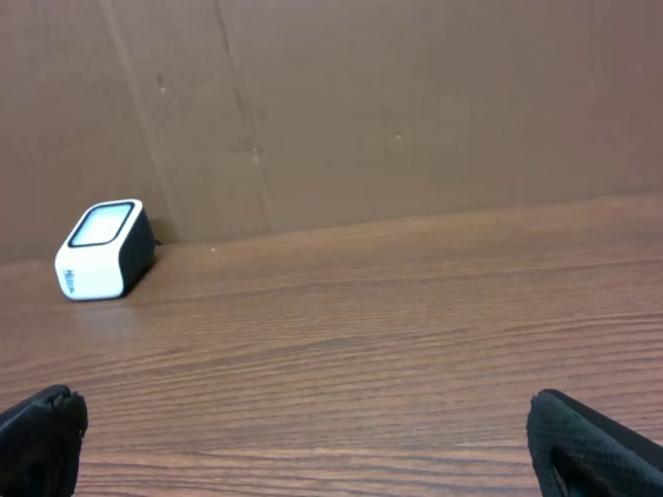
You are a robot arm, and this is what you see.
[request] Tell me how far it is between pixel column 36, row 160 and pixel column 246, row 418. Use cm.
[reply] roughly 55.3 cm
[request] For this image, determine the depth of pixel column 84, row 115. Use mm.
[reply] roughly 608 mm
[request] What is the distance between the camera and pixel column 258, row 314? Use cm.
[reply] roughly 46.8 cm
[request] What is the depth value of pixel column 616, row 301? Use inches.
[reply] roughly 15.7 in
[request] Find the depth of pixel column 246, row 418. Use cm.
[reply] roughly 34.0 cm
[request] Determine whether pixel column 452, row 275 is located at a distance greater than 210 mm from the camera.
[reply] yep
